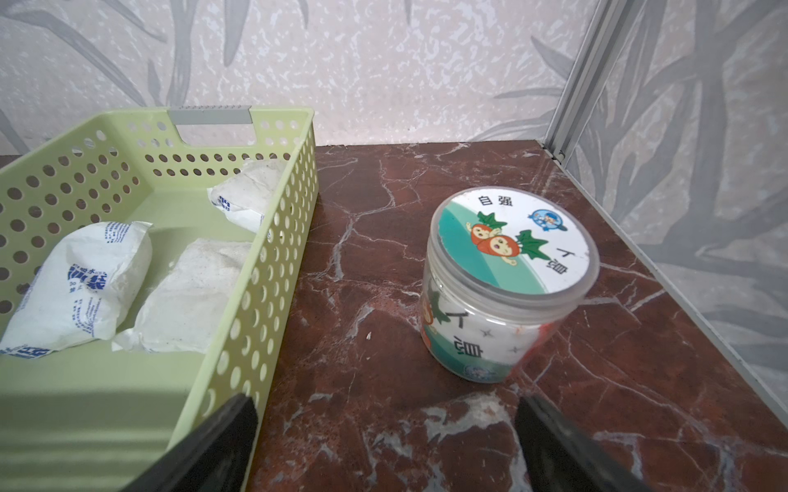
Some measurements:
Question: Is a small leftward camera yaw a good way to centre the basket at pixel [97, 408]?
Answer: yes

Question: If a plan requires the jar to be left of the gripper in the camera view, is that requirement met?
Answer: no

